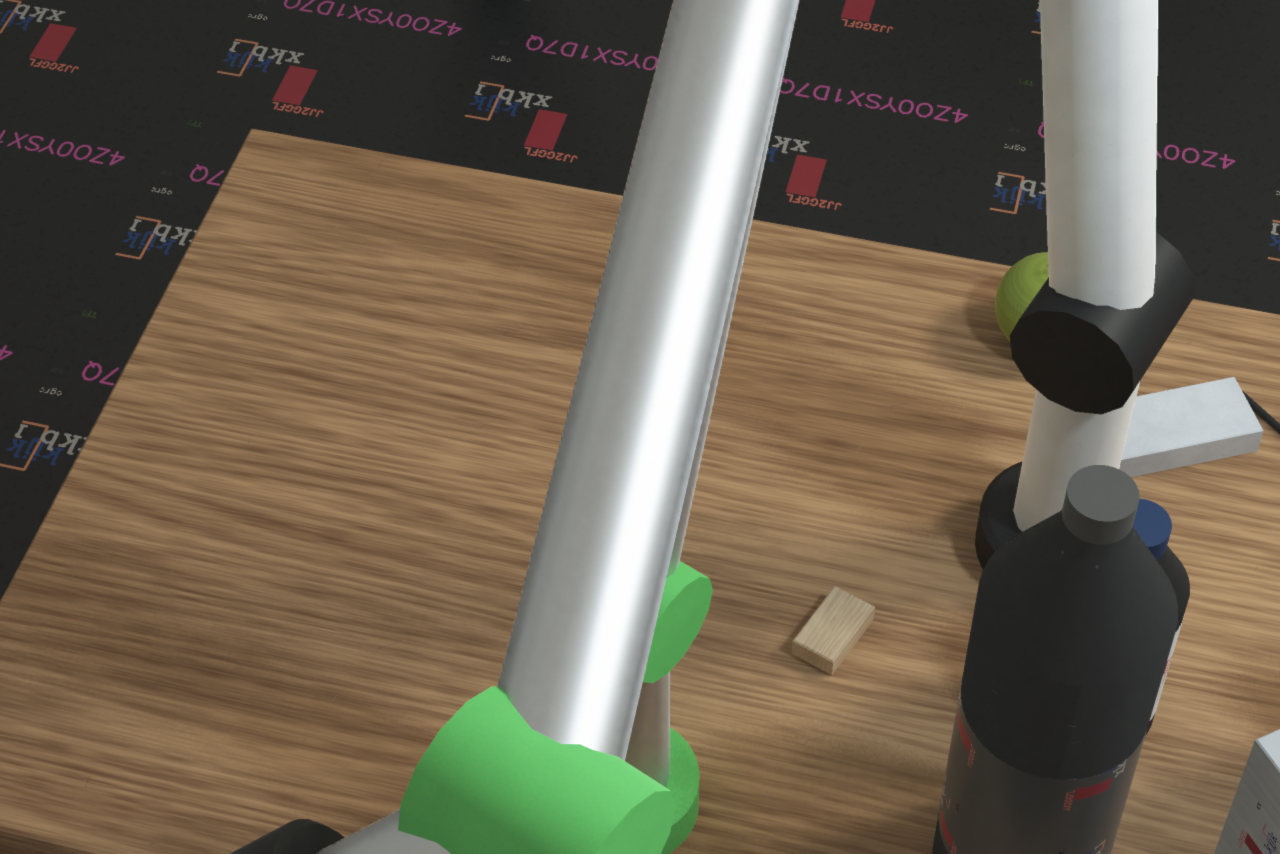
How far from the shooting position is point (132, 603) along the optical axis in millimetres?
1334

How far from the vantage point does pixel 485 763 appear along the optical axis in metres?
0.688

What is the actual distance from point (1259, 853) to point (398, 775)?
1.481 feet

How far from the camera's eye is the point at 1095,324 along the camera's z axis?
1.151 meters

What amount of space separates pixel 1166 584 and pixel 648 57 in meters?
1.869

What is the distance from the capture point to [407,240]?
151.3 centimetres

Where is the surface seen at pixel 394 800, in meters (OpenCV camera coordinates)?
(-0.130, 0.198, 1.251)

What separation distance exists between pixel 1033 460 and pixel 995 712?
9.48 inches

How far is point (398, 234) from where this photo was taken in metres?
1.517

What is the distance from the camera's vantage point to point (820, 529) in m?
1.363

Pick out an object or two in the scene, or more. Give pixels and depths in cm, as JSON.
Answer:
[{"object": "bottle", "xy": [1058, 680], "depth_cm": 101.9}]

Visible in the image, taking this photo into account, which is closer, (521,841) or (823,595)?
(521,841)

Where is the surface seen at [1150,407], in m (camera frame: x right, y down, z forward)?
(0.301, -0.011, 1.393)

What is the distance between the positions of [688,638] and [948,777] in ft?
0.506

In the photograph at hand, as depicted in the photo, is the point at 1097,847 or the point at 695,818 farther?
the point at 695,818

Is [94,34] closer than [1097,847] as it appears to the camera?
No

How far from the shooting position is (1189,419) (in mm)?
1387

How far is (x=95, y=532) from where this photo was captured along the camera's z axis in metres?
1.366
